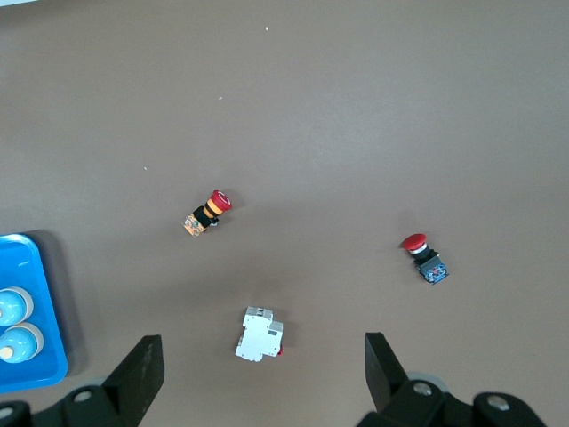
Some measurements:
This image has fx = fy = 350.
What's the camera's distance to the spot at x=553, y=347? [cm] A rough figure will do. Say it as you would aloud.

Fifty-eight centimetres

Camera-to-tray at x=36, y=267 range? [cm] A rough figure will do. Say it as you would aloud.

Fifty-five centimetres

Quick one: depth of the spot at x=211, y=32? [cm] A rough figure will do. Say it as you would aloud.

Fifty-three centimetres

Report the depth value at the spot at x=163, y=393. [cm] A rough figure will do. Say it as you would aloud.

Sixty-one centimetres

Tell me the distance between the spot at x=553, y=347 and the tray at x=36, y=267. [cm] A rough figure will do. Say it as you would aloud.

Eighty-seven centimetres

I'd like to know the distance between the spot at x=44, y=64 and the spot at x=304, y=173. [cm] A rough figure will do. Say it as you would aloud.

Forty-five centimetres

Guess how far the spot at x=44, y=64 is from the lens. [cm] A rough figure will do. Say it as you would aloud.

Fifty-four centimetres

